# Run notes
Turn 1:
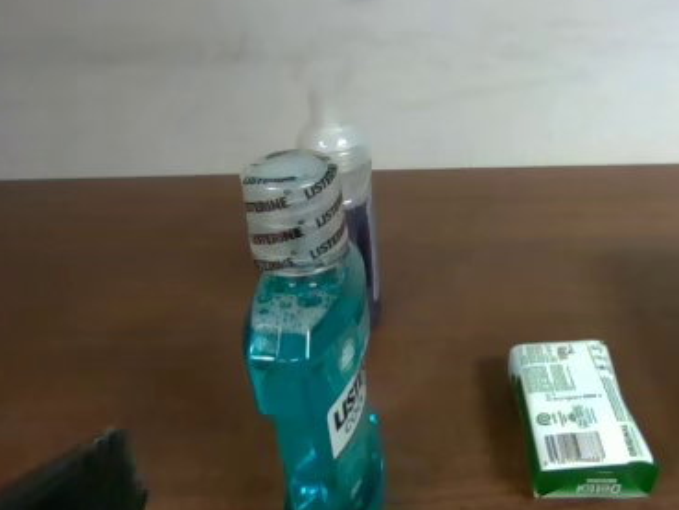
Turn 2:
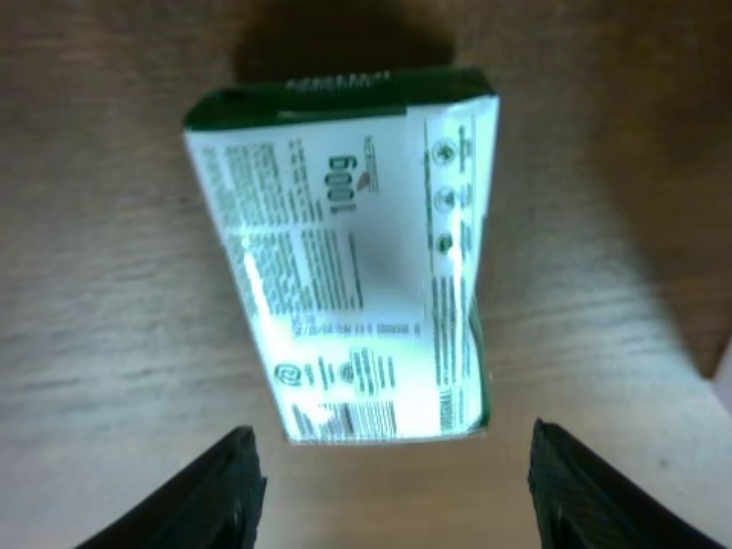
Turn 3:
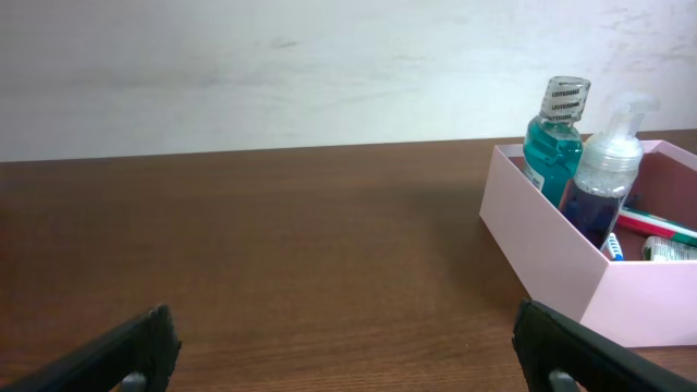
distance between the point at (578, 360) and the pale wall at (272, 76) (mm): 564
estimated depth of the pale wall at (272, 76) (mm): 560
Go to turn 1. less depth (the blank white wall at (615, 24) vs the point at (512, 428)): point at (512, 428)
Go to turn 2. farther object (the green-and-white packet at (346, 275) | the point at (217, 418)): point at (217, 418)
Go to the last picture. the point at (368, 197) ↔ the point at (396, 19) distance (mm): 277
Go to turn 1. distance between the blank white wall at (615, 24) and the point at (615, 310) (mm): 296
